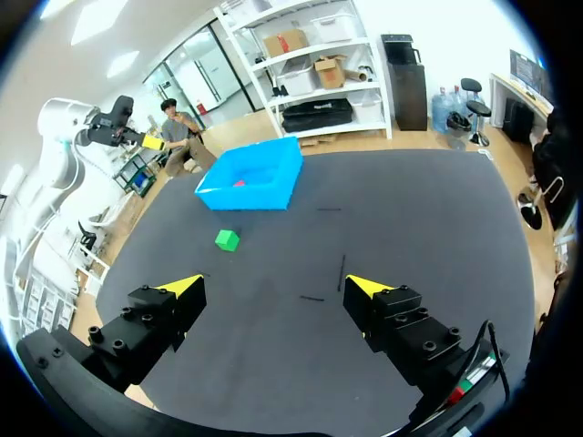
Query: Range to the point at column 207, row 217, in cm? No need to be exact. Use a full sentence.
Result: The point at column 207, row 217 is at a depth of 48 cm.
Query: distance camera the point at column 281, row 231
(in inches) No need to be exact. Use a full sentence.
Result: The point at column 281, row 231 is at a depth of 14 in.
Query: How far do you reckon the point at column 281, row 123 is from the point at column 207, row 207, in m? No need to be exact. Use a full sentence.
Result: The 3D distance between the point at column 281, row 123 and the point at column 207, row 207 comes to 1.68 m.
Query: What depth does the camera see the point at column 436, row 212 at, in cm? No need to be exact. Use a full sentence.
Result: The estimated depth of the point at column 436, row 212 from the camera is 25 cm.
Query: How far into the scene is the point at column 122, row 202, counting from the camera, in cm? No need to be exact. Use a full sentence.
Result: In camera coordinates, the point at column 122, row 202 has a depth of 268 cm.
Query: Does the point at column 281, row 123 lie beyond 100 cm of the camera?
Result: Yes.
